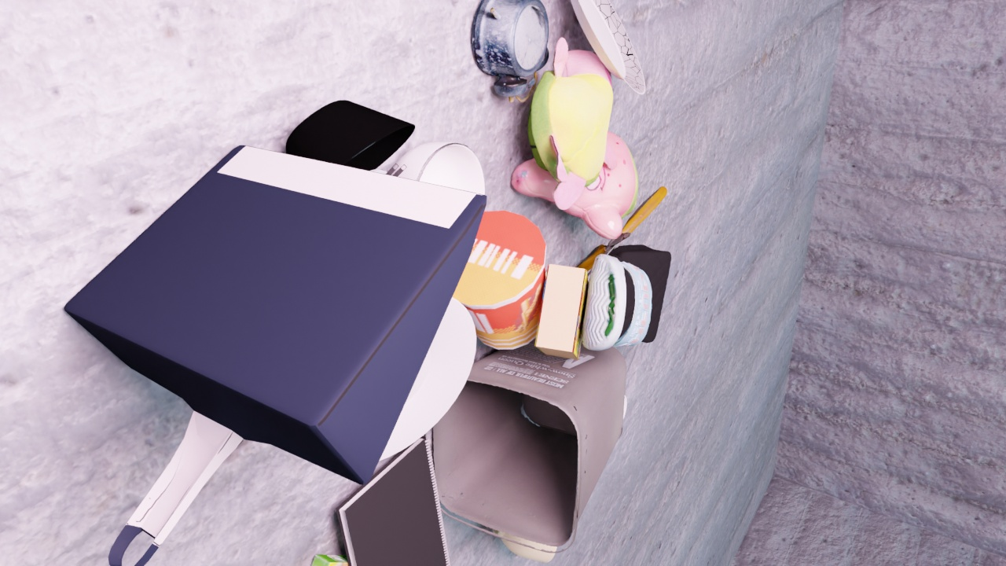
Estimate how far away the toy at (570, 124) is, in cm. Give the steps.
Opposite edges: (585, 51), (560, 209)
True span ≈ 18.8 cm
Apparent span = √((585 - 560)² + (209 - 51)²) = 160 px
Focal length ≈ 720 px
Depth = focal length · true span / apparent span = 720 · 18.8 / 160 = 84.6 cm
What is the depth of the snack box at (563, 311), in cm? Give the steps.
Opposite edges: (568, 266), (555, 356)
True span ≈ 10.2 cm
Apparent span = √((568 - 555)² + (356 - 266)²) = 91 px
Depth = focal length · true span / apparent span = 720 · 10.2 / 91 = 80.7 cm
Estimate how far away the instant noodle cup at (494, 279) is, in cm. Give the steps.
Opposite edges: (515, 213), (488, 347)
True span ≈ 15.4 cm
Apparent span = √((515 - 488)² + (347 - 213)²) = 137 px
Depth = focal length · true span / apparent span = 720 · 15.4 / 137 = 80.9 cm
